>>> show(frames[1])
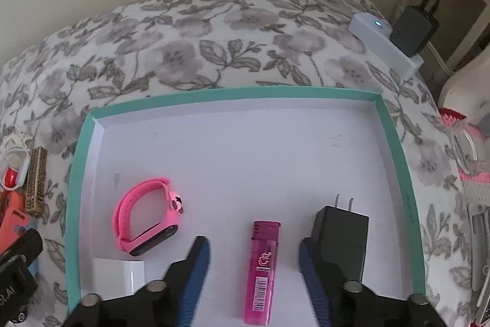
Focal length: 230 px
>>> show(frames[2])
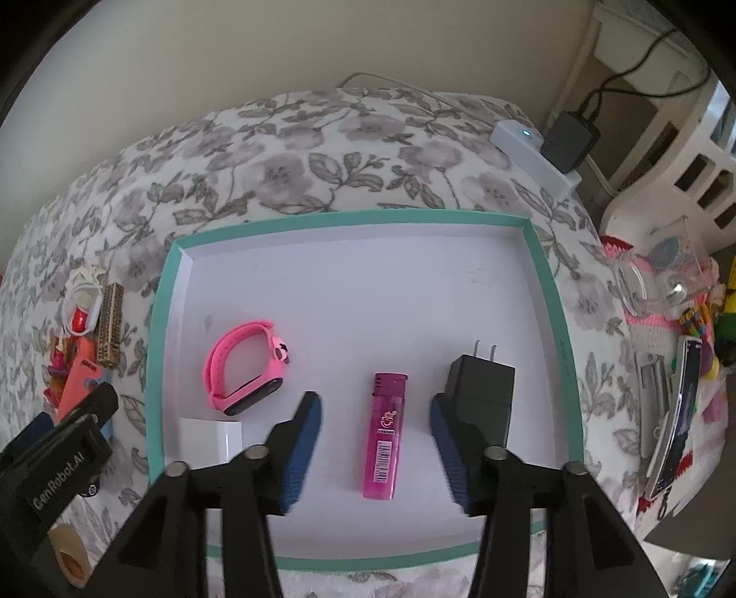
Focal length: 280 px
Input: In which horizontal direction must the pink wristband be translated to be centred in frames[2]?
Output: right
